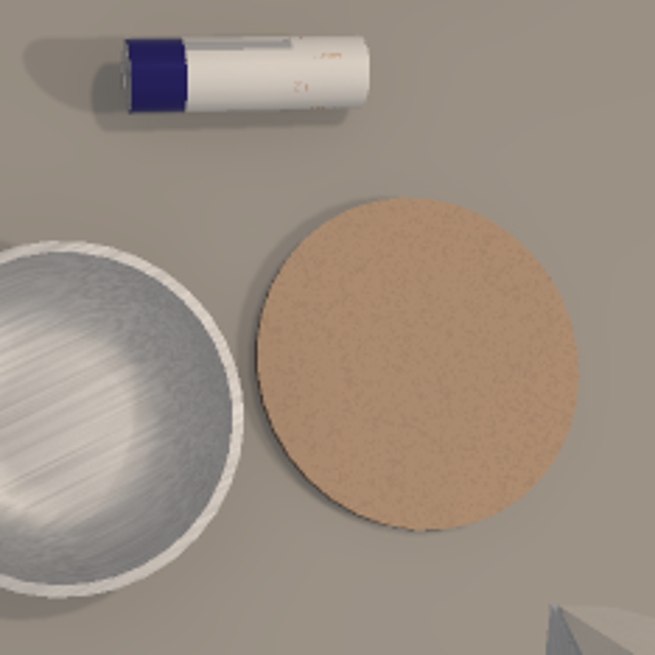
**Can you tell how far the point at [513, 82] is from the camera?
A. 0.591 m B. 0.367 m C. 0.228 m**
B

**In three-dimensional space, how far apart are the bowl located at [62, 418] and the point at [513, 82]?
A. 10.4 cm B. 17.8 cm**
B

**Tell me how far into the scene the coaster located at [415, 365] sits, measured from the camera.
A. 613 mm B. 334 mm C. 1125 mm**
B

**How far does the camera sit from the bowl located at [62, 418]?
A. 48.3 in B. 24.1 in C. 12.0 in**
C

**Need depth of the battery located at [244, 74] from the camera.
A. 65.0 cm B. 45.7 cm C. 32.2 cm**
C

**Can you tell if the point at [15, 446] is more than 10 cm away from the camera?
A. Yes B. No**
A

